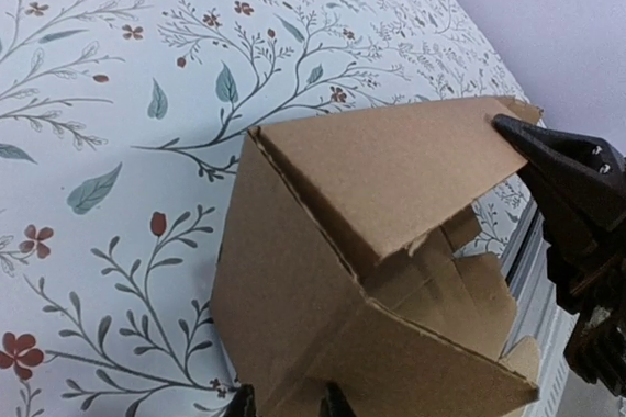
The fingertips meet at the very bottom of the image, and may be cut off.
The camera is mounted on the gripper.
In the plane normal to the approach direction, the tool must move to align with the plain brown thin cardboard box at column 342, row 285 by 1.1 cm right and 3.9 cm up.
Along its own axes, the gripper should go toward the leaf-and-flower patterned cloth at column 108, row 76 by 9.6 cm left and 7.7 cm up.
Only counting the approach direction, the leaf-and-flower patterned cloth is forward of the fingertip plane by 12.4 cm.
